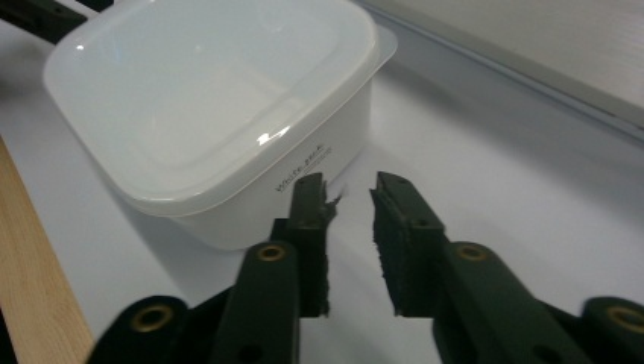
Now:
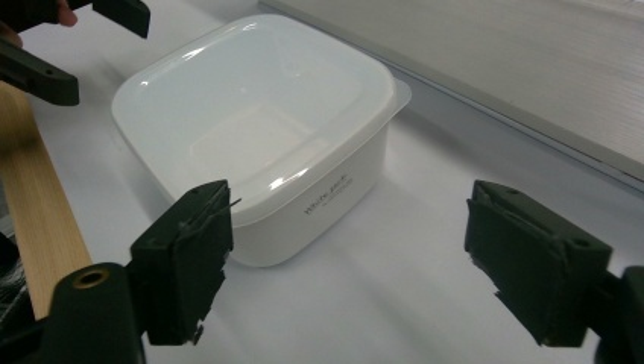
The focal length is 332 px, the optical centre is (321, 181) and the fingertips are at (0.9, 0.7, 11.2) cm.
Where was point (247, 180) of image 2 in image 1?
[208, 153]
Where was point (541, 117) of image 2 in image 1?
[547, 66]
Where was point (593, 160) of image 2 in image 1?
[605, 114]
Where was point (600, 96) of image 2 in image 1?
[617, 38]
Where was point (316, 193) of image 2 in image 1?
[288, 167]
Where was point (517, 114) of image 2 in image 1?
[519, 63]
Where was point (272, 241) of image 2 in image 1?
[244, 222]
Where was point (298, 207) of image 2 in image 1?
[268, 184]
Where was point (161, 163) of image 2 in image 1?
[105, 140]
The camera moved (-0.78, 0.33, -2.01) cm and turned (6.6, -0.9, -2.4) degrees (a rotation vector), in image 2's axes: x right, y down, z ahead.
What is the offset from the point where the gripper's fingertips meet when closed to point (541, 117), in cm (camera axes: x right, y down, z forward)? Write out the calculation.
In image 1: (547, 66)
Lens distortion: small, but the parallax is too slight for a reliable depth
Estimated depth ~ 18.7 cm
Right of the camera = (x - centre x) * depth / focal length = (541 - 321) * 18.7 / 332 = 12.4 cm
Down from the camera = (y - centre y) * depth / focal length = (117 - 181) * 18.7 / 332 = -3.6 cm
From the fingertips = (right, down, depth) - fingertips = (12.4, -3.6, 18.7) - (0.9, 0.7, 11.2) = (11.5, -4.3, 7.5) cm
Would closing now pinch that exact spot? no
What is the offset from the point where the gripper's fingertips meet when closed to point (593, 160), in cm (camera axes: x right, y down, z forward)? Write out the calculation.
In image 1: (605, 114)
Lens distortion: small
Corrected for the turn = (605, 114) rotated by (-6.6, 0.9, 2.4) degrees = (612, 164)
Shift in x = 612 - 593 = 19 px
Pixels from centre = 612 - 321 = 291 px
Depth = (focal length * move right - pixels from centre * move ahead) / shift = (332 * (-0.78) - 291 * (-2.01)) / 19 = (-258.96 - (-584.91)) / 19 = 325.95 / 19 = 17.2 cm
Right of the camera ~ 14.3 cm
Down from the camera ~ -1.1 cm
From the fingertips = (right, down, depth) - fingertips = (14.3, -1.1, 17.2) - (0.9, 0.7, 11.2) = (13.4, -1.8, 6.0) cm
Would closing now pinch that exact spot? no
